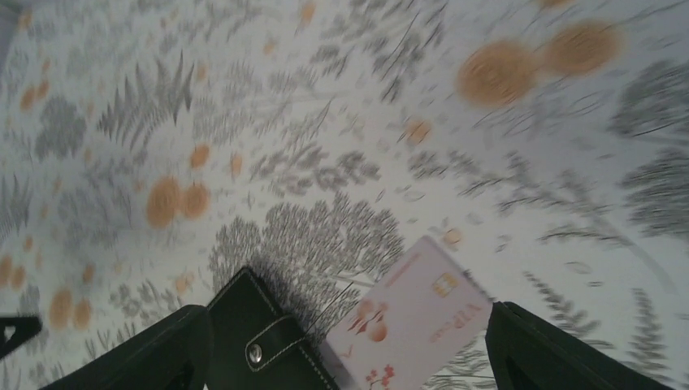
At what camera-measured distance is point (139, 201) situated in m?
0.323

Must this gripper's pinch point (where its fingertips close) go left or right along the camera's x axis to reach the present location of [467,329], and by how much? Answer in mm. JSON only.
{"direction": "right", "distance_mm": 60}

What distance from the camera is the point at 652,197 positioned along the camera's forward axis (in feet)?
0.502

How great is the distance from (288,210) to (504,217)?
0.448 ft

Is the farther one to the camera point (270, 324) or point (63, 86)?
point (63, 86)

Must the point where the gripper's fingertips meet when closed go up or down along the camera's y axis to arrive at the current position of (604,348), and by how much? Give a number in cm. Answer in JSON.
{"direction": "down", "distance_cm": 3.2}

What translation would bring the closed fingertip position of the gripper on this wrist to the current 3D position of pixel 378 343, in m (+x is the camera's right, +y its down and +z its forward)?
(0.016, 0.048, 0.100)

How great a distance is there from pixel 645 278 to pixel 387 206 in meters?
0.124

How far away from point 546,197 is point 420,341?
3.86 inches

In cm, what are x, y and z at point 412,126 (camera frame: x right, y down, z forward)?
(4.0, -4.4, 21.2)

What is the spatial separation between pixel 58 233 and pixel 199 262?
0.228m

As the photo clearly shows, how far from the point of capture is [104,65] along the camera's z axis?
1.327ft

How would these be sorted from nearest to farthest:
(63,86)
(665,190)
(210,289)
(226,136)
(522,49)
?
1. (665,190)
2. (522,49)
3. (210,289)
4. (226,136)
5. (63,86)

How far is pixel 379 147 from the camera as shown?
0.219 m

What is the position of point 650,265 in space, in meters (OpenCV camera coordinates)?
(0.131, 0.029, 0.149)

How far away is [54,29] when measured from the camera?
0.489 metres

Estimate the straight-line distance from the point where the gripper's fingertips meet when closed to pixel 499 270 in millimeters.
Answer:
110

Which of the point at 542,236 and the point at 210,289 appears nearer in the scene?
the point at 542,236

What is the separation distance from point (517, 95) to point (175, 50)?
317 millimetres

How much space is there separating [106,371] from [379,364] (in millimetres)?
158

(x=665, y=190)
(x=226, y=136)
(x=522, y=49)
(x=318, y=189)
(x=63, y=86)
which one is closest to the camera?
(x=665, y=190)

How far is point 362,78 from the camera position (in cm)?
23.5

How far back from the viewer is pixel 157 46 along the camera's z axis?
0.360 m

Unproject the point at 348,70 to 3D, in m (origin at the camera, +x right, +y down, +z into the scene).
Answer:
(0.002, -0.089, 0.242)

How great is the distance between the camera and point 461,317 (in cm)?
17.9

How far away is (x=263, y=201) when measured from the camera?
0.255 m

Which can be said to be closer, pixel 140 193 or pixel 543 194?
pixel 543 194
